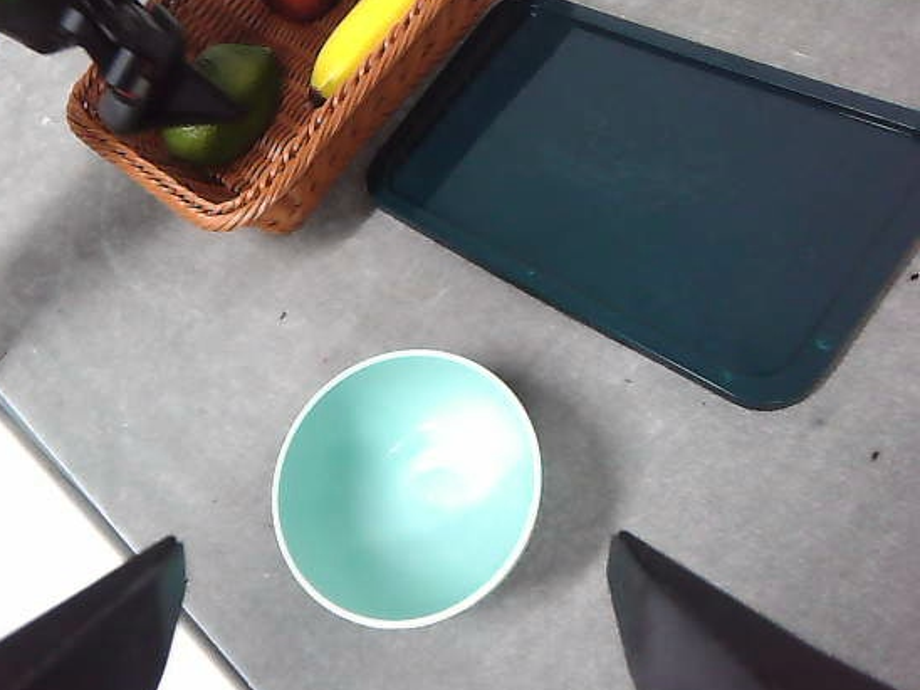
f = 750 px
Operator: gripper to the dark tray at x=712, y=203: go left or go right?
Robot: right
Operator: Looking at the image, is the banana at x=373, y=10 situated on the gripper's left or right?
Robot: left
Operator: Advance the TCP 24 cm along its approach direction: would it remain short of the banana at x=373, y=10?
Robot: yes
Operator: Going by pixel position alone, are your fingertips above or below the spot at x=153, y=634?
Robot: above
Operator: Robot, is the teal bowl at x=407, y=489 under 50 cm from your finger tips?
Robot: yes
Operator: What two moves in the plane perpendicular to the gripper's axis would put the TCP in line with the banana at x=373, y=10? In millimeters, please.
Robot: 13 left, then 110 up
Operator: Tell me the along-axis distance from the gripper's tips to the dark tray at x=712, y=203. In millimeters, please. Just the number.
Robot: 273
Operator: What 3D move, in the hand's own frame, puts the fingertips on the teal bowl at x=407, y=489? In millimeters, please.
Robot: 5 right, then 115 down, then 225 forward
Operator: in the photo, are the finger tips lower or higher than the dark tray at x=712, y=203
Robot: lower
